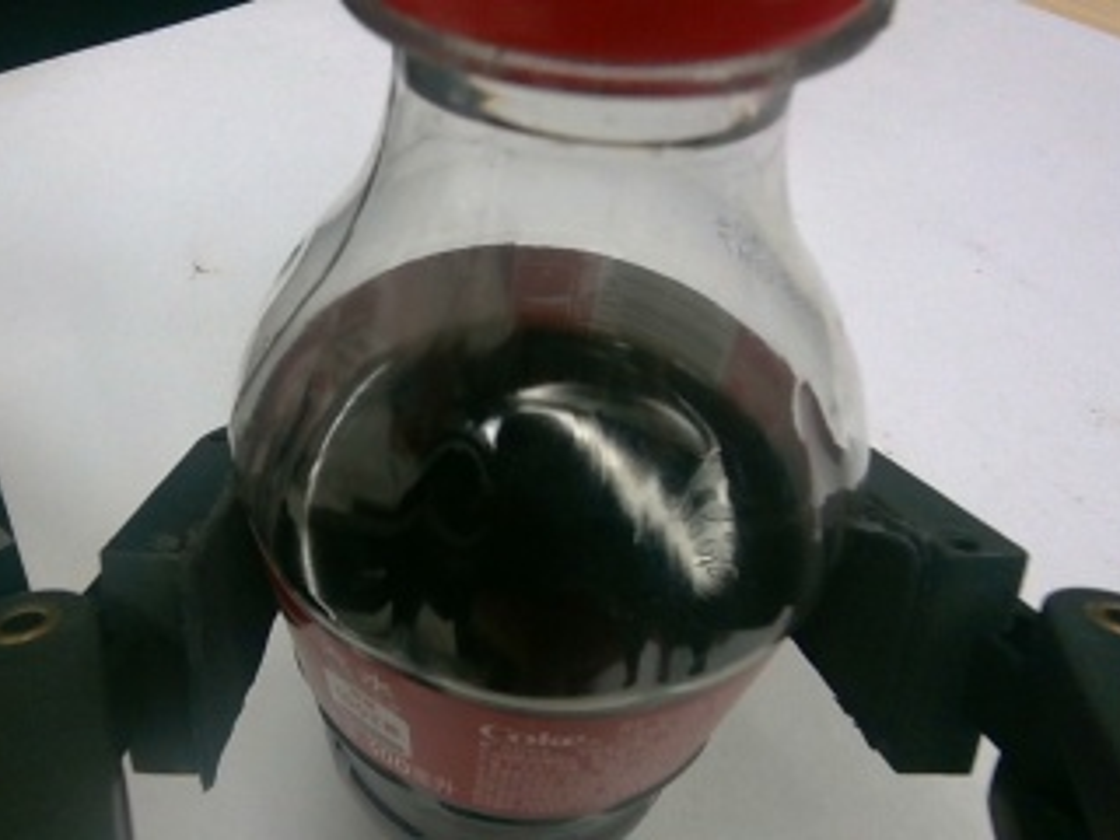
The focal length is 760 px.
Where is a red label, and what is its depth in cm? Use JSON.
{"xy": [505, 761], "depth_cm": 7.8}
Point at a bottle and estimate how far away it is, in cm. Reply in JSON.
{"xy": [547, 421], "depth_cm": 6.8}
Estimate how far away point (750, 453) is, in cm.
7.0
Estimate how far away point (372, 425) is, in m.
0.072
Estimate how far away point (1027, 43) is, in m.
0.345
